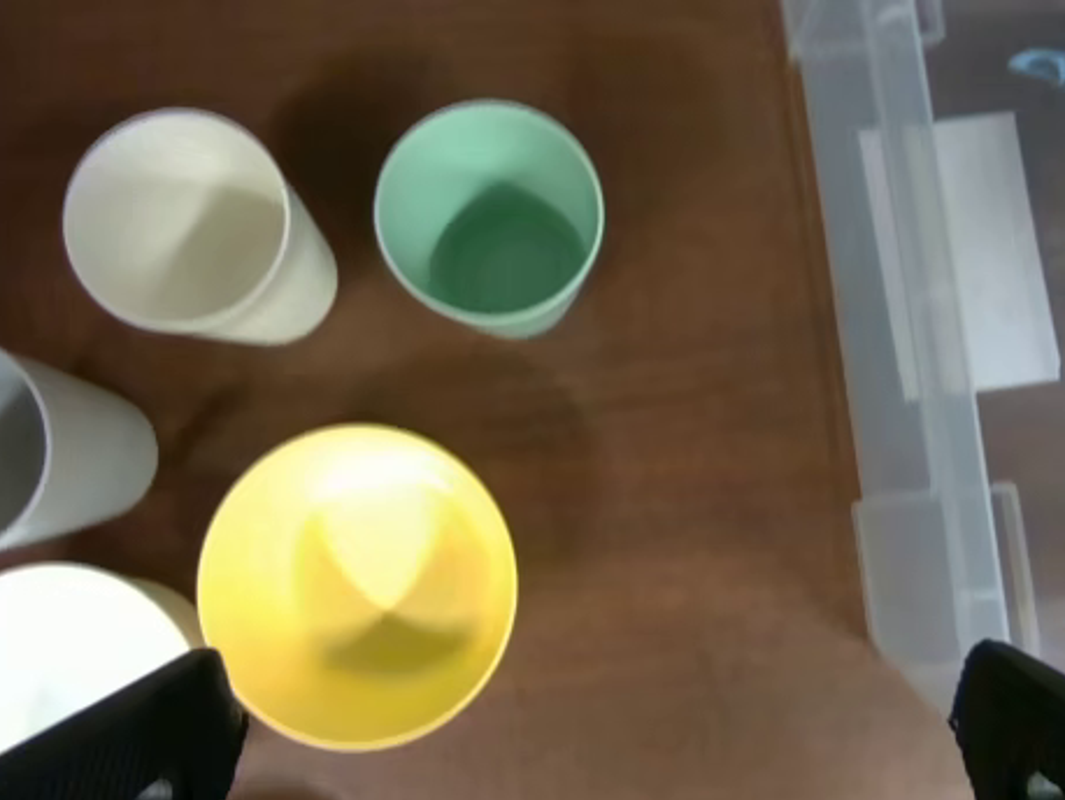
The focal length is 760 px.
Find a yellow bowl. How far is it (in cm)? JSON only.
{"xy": [356, 561], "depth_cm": 32.7}
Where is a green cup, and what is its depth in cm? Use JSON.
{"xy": [487, 189], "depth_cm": 31.6}
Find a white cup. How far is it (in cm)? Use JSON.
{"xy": [201, 256], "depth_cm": 31.8}
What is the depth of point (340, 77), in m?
0.348
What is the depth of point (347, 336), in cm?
33.8
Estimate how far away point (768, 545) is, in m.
0.331
